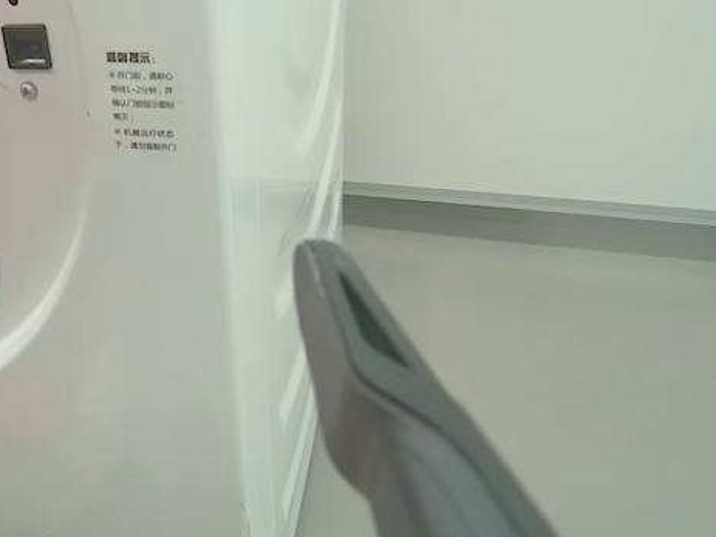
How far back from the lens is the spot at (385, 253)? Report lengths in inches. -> 39.6
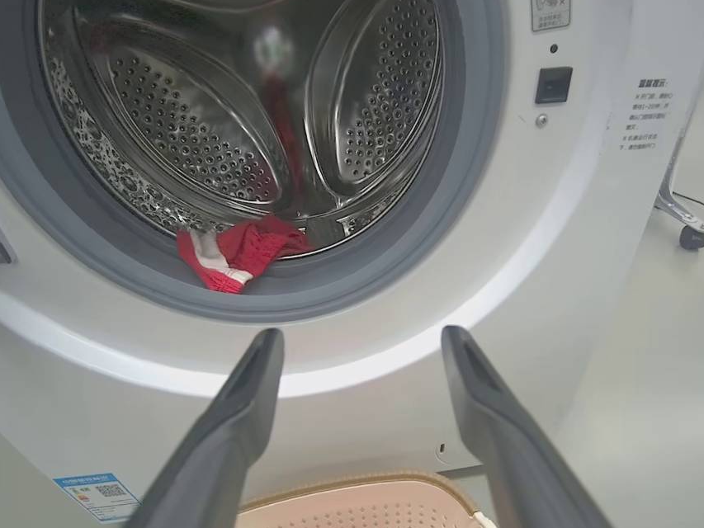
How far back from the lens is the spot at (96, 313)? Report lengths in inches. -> 12.1
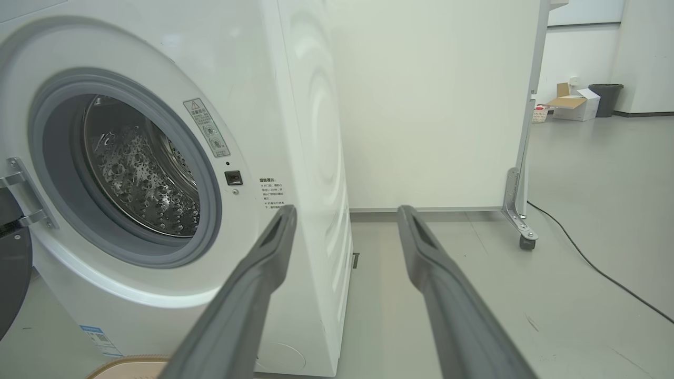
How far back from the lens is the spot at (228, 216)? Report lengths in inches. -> 15.0
